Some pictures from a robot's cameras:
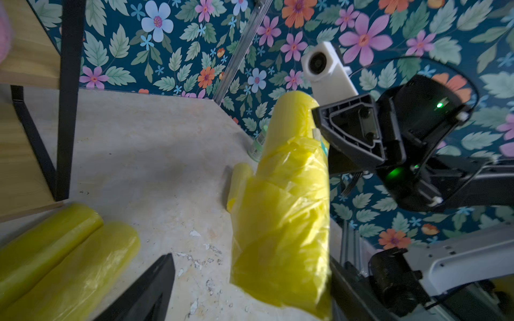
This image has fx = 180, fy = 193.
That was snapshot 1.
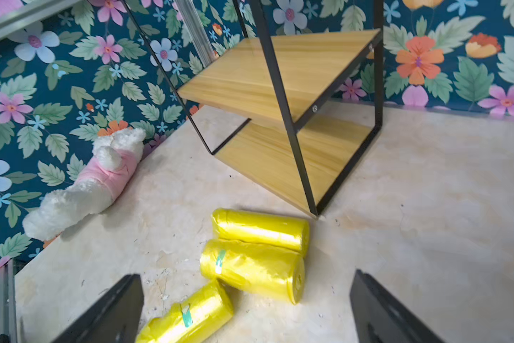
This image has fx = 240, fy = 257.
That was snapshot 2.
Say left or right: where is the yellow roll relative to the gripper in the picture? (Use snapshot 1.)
left
